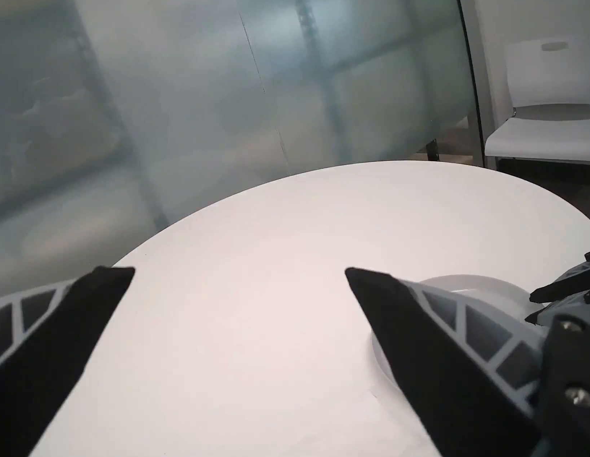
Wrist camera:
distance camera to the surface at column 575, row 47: 138.4 cm.
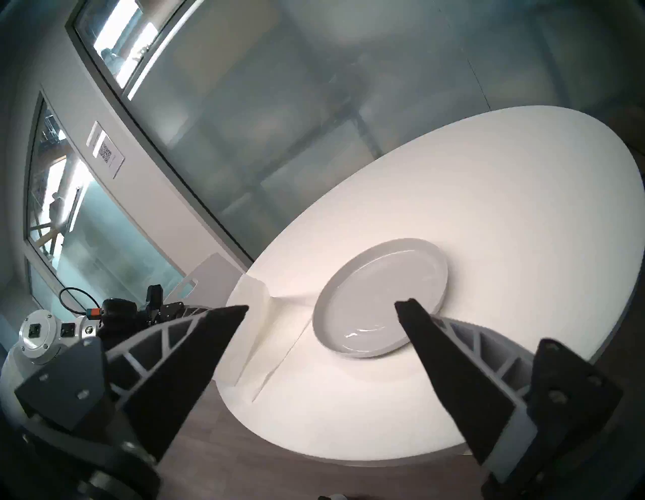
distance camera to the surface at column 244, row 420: 27.5 cm.
